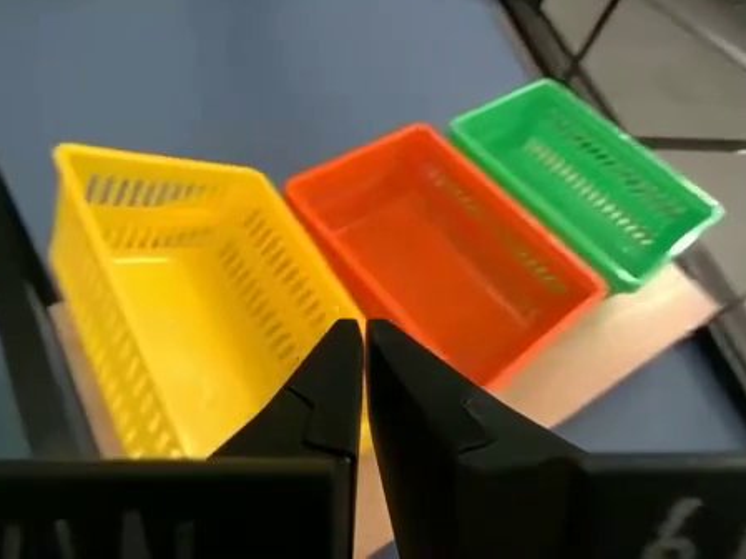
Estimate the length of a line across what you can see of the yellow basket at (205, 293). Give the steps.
True span ≈ 11.3 cm
Edge pixels: (80, 336), (281, 200)
Span in pixels = √((281 − 80)² + (336 − 200)²) = 243 px
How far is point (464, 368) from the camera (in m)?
0.313
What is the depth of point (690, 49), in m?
2.344
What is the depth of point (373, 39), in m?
0.584
